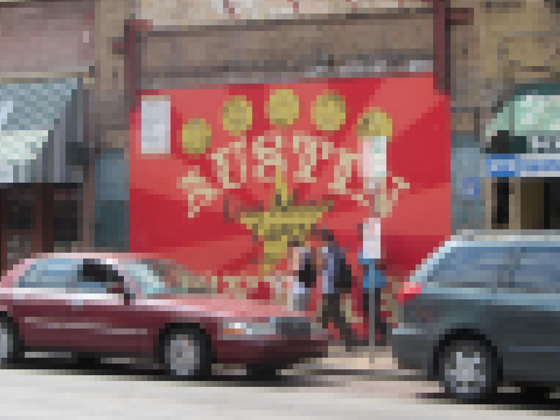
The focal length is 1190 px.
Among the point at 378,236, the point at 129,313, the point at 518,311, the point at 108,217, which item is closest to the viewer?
the point at 518,311

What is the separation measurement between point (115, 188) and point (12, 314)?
697 centimetres

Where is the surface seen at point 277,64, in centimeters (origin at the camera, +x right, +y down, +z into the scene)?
(-4, -251, 2052)

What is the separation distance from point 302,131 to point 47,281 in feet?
22.3

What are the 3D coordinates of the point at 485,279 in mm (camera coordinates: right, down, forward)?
(2106, 715, 12260)

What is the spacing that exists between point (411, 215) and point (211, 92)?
4.26 metres

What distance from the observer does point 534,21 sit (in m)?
18.9

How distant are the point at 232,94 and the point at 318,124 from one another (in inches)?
66.8

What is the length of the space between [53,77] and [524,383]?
12900 millimetres

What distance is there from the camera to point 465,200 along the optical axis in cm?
1918

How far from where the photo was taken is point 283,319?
14023mm

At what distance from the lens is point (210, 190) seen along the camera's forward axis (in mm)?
20969

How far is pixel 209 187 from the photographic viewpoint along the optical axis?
2098 cm

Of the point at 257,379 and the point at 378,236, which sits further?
the point at 378,236

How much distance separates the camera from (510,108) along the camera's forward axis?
18699 mm

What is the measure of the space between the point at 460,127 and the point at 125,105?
6.16 m

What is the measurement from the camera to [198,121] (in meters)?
21.1

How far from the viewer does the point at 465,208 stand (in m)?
19.2

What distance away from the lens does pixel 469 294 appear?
12298 millimetres

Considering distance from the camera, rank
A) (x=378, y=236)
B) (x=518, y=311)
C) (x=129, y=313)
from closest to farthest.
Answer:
(x=518, y=311)
(x=129, y=313)
(x=378, y=236)

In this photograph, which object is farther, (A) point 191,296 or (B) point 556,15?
(B) point 556,15

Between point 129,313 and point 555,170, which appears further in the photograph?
point 555,170

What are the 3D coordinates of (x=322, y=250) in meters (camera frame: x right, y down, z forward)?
(0.68, 0.65, 19.24)
